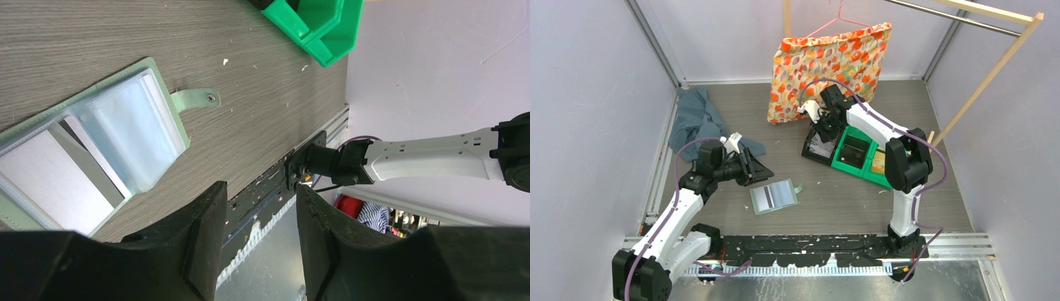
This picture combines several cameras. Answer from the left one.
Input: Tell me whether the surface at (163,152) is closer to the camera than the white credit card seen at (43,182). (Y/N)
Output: N.
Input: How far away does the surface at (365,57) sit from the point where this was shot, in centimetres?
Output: 73.5 centimetres.
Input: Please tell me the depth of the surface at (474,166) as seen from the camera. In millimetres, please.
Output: 375 millimetres.
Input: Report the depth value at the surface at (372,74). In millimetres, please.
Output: 743 millimetres.
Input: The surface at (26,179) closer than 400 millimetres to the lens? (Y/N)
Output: Y.
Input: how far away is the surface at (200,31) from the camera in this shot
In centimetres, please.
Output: 29.0 centimetres.
